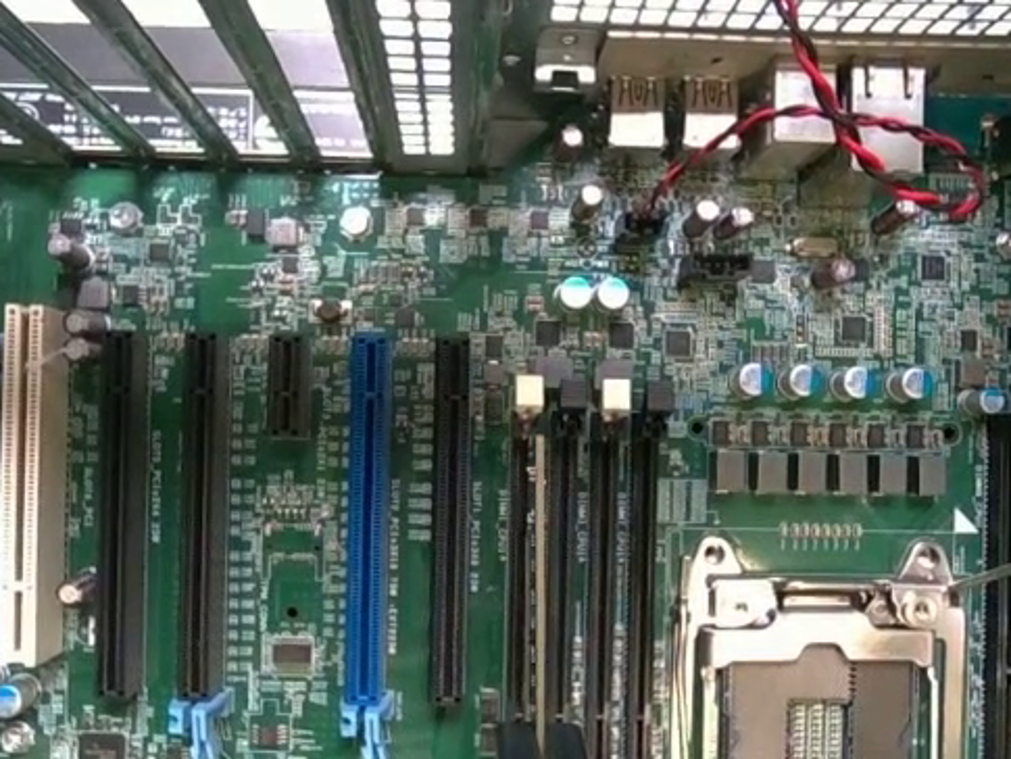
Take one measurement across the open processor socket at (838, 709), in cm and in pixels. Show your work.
Physical size ≈ 7.6 cm
Opposite edges: (675, 705), (963, 713)
Apparent size = √((963 - 675)² + (713 - 705)²) = 288 px
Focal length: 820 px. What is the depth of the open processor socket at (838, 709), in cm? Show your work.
Distance = focal length · physical size / apparent size = 820 · 7.6 / 288 = 21.6 cm
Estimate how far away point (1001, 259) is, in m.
0.21
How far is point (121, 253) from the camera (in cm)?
20.8
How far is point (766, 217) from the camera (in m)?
0.21
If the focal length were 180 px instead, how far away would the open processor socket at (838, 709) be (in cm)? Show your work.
Distance = focal length · physical size / apparent size = 180 · 7.6 / 288 = 4.8 cm
